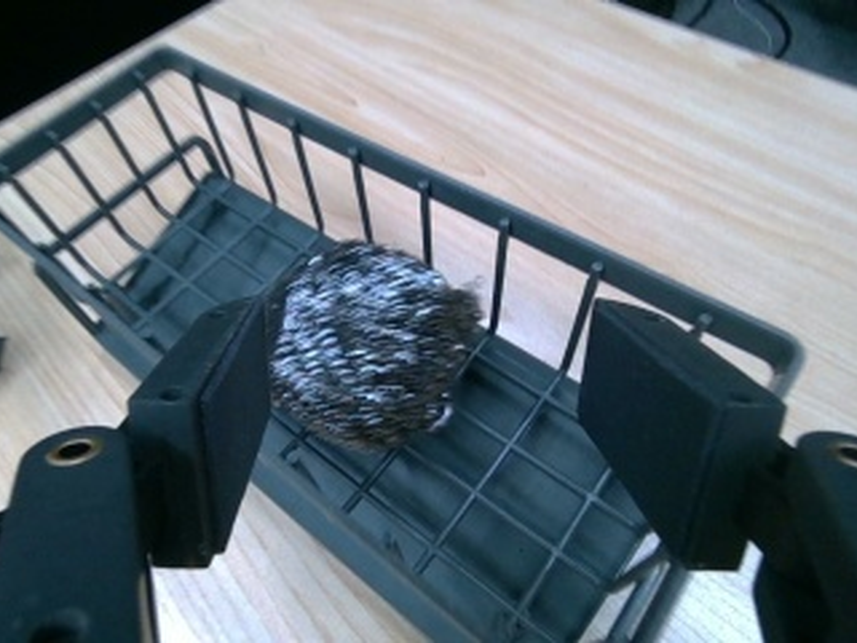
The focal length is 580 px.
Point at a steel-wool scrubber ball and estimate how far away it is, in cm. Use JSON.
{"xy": [378, 328], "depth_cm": 15.0}
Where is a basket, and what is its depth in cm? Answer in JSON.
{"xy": [202, 223], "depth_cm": 25.9}
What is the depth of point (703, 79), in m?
0.329
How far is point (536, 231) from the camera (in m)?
0.153
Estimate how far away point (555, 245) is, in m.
0.151
